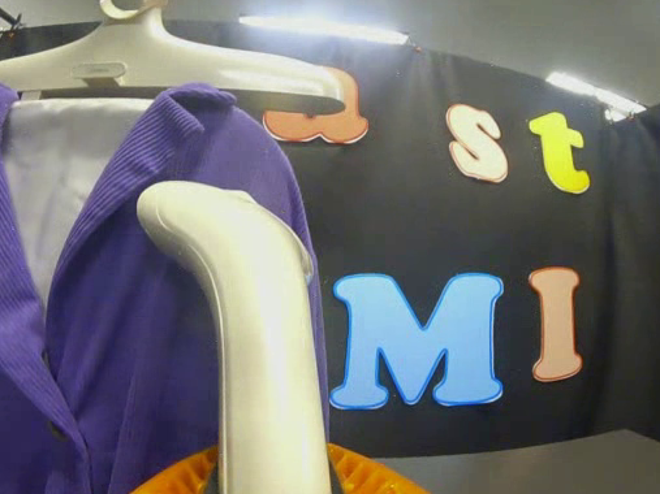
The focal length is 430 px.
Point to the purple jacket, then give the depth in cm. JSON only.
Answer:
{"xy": [0, 349], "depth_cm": 19.1}

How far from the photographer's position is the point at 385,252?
864mm

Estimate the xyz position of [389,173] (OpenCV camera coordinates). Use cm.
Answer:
(13.4, -18.4, 91.9)

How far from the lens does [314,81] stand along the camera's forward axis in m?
0.338

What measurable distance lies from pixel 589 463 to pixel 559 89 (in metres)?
1.207

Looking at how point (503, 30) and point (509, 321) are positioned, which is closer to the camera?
point (509, 321)

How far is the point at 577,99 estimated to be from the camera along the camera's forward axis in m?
1.145

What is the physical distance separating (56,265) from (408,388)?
0.718 m

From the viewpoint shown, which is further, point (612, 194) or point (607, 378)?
point (612, 194)

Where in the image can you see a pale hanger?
[136,63]

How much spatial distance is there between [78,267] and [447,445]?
0.815 m

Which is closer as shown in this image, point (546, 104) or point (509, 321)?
point (509, 321)

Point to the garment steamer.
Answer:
(261, 401)

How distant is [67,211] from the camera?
0.260 meters

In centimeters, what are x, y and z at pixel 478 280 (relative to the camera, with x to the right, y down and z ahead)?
(32.1, 7.9, 87.9)

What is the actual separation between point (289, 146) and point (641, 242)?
0.975 meters

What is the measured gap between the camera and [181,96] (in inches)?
10.70

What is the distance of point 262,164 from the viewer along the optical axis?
0.939 feet

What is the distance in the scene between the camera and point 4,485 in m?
0.185

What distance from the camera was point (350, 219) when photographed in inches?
34.29
